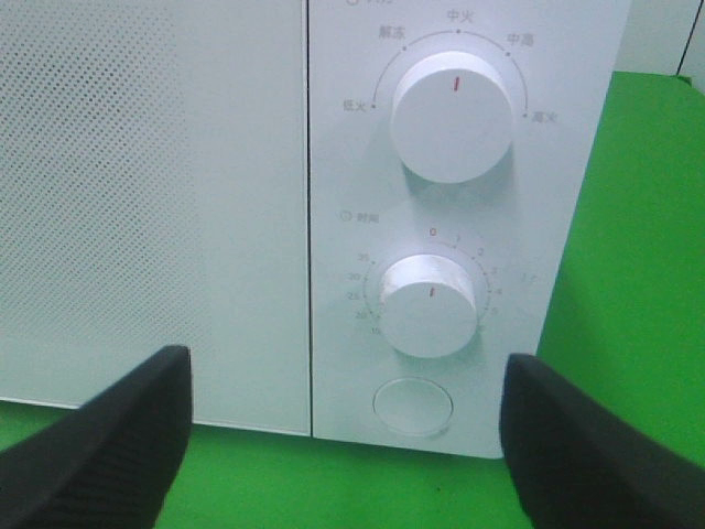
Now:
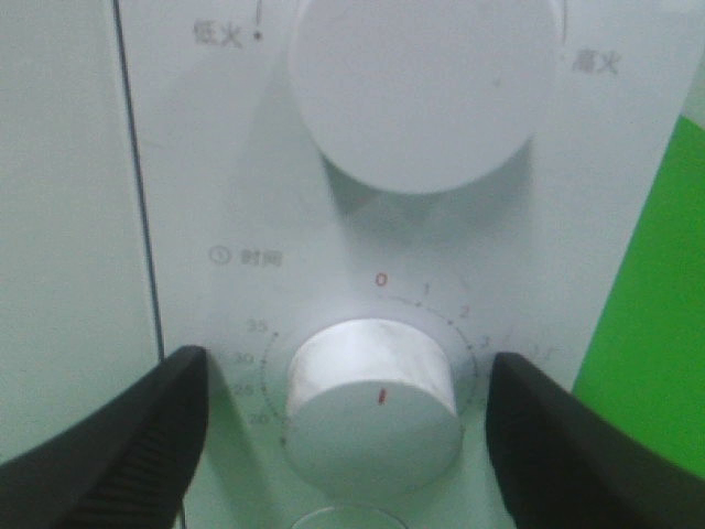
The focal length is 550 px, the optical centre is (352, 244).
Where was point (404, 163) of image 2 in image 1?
[442, 168]
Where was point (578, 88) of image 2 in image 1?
[536, 130]
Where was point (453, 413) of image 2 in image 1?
[472, 306]
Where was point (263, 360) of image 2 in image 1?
[365, 278]
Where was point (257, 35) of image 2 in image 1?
[373, 106]
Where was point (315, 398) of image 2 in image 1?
[395, 292]
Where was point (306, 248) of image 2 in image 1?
[392, 213]
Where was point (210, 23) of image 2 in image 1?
[351, 101]
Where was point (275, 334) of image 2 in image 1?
[373, 262]
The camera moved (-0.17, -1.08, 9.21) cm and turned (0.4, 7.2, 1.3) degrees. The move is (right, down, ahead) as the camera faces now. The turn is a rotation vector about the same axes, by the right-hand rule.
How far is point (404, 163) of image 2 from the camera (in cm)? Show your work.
Same point in image 1: (442, 168)
Lens distortion: small
With the camera's turn undone = (442, 168) rotated by (-0.4, -7.2, -1.3) degrees = (370, 172)
Shift in x = 370 − 404 = -34 px
Pixels from centre = 370 − 352 = 18 px
Depth = (focal length × move right − pixels from centre × move ahead) ÷ shift = (550 × (-0.17) − 18 × 9.21) ÷ (-34) = (-93.5 − 165.78) ÷ (-34) = -259.28 ÷ (-34) = 7.6 cm
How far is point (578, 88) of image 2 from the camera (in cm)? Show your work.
Same point in image 1: (536, 130)
Lens distortion: small
With the camera's turn undone = (536, 130) rotated by (-0.4, -7.2, -1.3) degrees = (459, 134)
Shift in x = 459 − 578 = -119 px
Pixels from centre = 459 − 352 = 107 px
Depth = (focal length × move right − pixels from centre × move ahead) ÷ shift = (550 × (-0.17) − 107 × 9.21) ÷ (-119) = (-93.5 − 985.47) ÷ (-119) = -1078.97 ÷ (-119) = 9.1 cm
